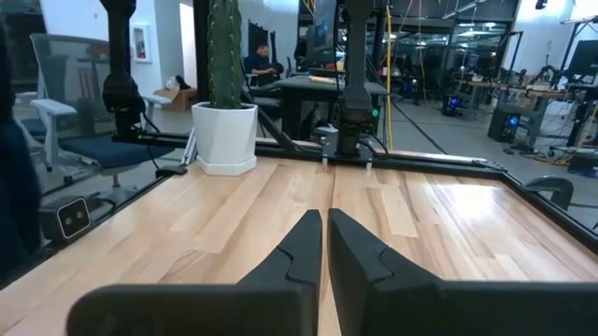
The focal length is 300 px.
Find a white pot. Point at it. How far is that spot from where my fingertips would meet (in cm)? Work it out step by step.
Where the fingertips would meet: pixel (325, 221), depth ≈ 10.9 cm
White pot: pixel (225, 126), depth ≈ 60.0 cm
Ahead = object depth - fingertip depth = 60.0 - 10.9 = 49.1 cm
Right of the fingertips ≈ -15.1 cm
Down from the fingertips ≈ -10.5 cm
Total distance = √(ahead² + right² + down²) = √(49.1² + (-15.1)² + (-10.5)²) = 52.4 cm
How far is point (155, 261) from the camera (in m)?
0.37
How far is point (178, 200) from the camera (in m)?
0.53
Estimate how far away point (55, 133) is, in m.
1.64
